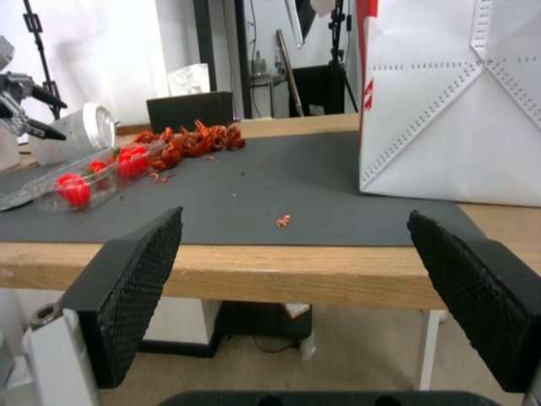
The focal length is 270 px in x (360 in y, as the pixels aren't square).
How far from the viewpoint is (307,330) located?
113.3cm

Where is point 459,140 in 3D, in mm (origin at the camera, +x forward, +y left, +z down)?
(244, -169, -44)

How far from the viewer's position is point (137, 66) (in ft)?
2.701

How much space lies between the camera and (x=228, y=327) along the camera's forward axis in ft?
3.942

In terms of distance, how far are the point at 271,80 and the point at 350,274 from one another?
185.0cm

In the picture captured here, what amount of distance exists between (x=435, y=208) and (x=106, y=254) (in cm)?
26.1

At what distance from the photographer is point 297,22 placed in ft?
3.987

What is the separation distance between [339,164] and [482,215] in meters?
0.183

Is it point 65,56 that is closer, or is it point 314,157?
point 314,157

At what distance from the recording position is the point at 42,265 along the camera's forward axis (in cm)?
24.1

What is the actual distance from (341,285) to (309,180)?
172 mm

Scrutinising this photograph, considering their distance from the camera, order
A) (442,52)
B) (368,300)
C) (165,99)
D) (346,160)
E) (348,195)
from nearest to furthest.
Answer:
(368,300) < (442,52) < (348,195) < (346,160) < (165,99)

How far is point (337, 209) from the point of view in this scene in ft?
0.875

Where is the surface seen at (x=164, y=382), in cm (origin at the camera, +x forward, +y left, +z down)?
(107.5, 42.7, 52.4)

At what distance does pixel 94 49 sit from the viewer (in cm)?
87.2

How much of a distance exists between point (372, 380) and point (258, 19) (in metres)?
2.460

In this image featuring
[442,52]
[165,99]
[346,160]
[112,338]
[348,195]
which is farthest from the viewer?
[165,99]

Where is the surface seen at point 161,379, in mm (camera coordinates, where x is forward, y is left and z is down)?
(1085, 442, 522)

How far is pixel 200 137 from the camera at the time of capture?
0.546 metres

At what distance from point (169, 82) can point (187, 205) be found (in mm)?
593

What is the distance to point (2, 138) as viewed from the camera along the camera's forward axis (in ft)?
1.901

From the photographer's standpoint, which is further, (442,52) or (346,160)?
(346,160)

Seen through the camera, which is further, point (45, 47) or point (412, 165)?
point (45, 47)
